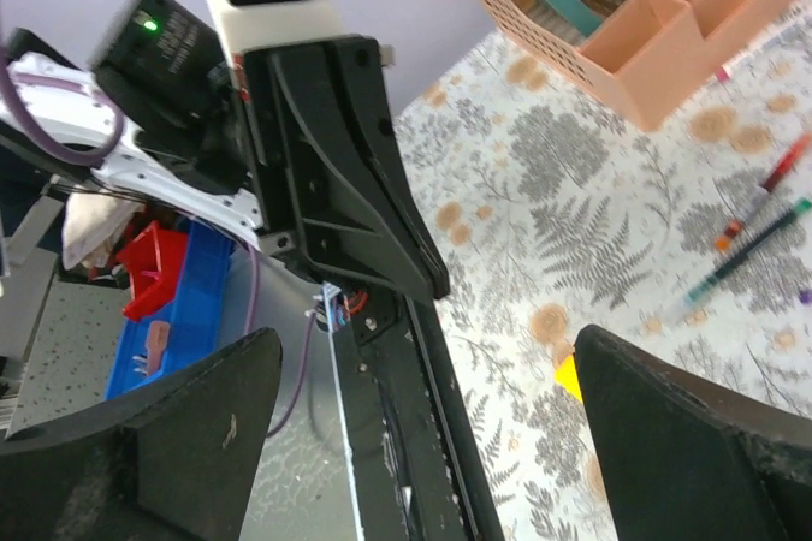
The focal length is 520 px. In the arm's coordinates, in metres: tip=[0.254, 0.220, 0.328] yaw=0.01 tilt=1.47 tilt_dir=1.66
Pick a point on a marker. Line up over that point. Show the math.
Marker: at (697, 296)
Where the gripper would land: (712, 490)
Offset right in the picture ≈ 0.027 m (measured in the arm's xy plane; from this camera angle, the point appears left of the landing spot)
Offset up in the picture ≈ 0.145 m
Picture right, in the arm's axes = (cos(yaw), sin(yaw)) = (cos(0.01), sin(0.01)) = (1.000, 0.010)
Picture up, in the arm's axes = (-sin(yaw), cos(yaw)) = (-0.010, 1.000)
Move = offset right * picture right + offset up * picture up = 0.027 * (1.000, 0.010) + 0.145 * (-0.010, 1.000) = (0.026, 0.145) m
Goal = tip + move = (0.254, 0.220) + (0.026, 0.145) = (0.280, 0.365) m
Length of the move = sqrt(0.026^2 + 0.145^2) = 0.147 m
Lined up to begin with (within 0.02 m)? 0.147 >= 0.02, so no
